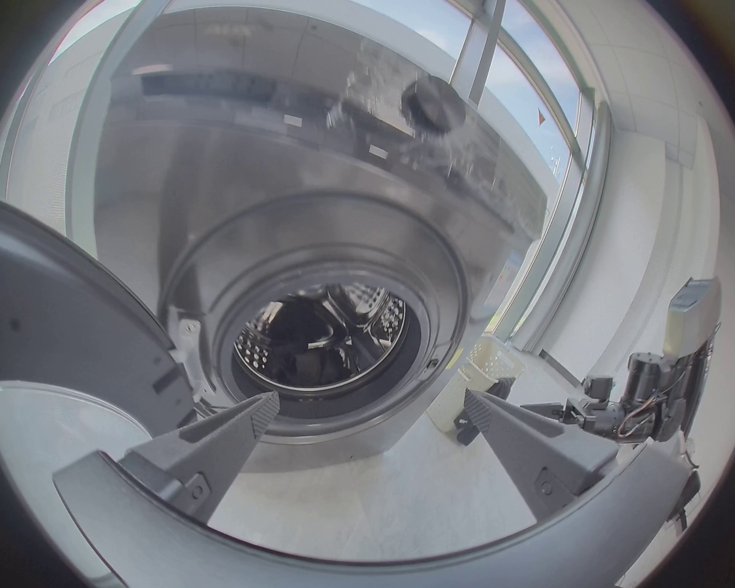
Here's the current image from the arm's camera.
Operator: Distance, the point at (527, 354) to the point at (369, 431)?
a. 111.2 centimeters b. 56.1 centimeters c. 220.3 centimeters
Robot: c
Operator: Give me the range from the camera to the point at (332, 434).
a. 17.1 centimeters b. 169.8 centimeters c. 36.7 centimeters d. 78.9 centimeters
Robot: c
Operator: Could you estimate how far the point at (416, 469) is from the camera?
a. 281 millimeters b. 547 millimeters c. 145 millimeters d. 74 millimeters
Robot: b
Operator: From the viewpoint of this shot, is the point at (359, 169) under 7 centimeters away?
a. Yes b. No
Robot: b
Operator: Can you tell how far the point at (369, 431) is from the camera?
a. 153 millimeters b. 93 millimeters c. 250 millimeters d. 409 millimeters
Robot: d
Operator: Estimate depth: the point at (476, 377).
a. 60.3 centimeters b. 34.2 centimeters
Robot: a
